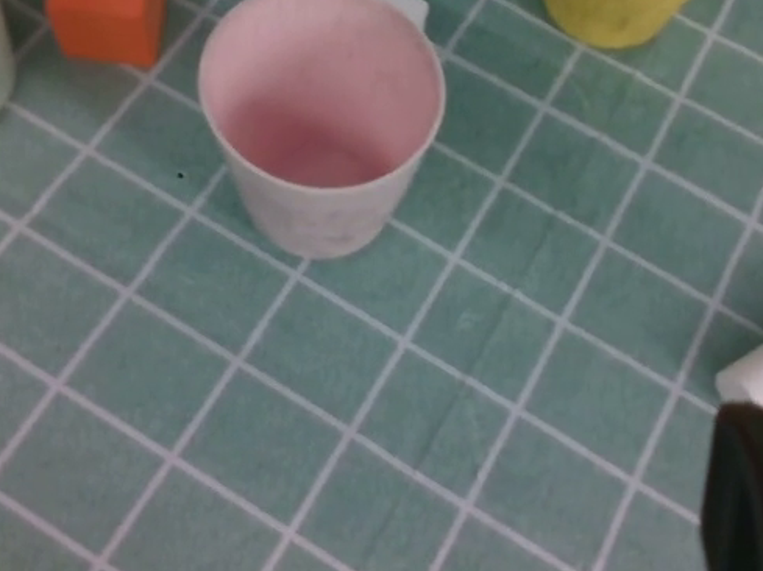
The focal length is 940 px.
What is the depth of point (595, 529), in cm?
35.2
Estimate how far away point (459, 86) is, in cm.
41.8
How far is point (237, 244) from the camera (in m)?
0.377
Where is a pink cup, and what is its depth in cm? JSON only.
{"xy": [322, 85], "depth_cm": 36.5}
